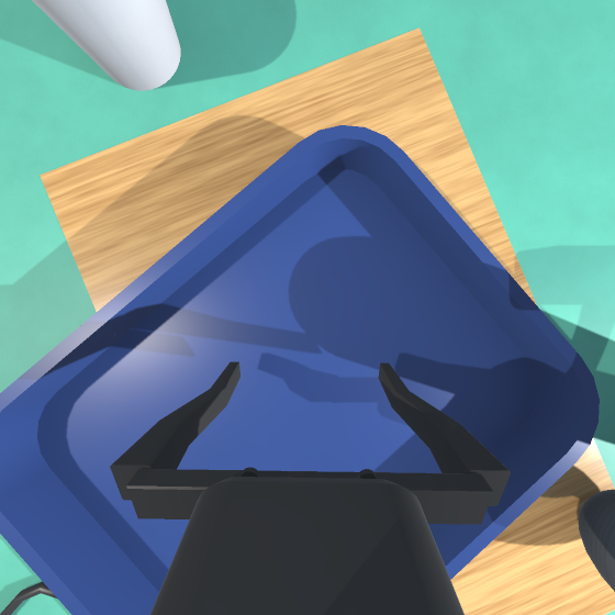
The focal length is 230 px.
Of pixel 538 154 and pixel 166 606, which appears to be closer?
pixel 166 606

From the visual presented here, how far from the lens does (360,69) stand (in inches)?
6.40

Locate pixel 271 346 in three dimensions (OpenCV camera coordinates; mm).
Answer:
(-24, 27, 155)

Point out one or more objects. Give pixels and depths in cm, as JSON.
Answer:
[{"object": "tray", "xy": [310, 357], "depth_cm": 15.6}]

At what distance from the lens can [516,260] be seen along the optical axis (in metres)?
0.163

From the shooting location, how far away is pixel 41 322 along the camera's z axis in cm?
15.5

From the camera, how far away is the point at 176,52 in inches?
6.06

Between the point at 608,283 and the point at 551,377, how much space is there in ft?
0.290

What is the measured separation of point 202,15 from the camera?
0.527 feet

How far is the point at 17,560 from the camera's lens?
15.2 cm

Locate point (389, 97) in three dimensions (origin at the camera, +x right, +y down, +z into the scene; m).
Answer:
(0.059, -0.151, 0.163)

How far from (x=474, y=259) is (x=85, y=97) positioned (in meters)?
0.281

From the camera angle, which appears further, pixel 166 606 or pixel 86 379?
pixel 86 379

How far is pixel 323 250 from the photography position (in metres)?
0.157

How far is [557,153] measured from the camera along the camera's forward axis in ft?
0.543

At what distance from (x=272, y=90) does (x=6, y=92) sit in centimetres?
18.4

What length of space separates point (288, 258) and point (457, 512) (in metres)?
0.143

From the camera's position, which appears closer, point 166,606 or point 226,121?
point 166,606
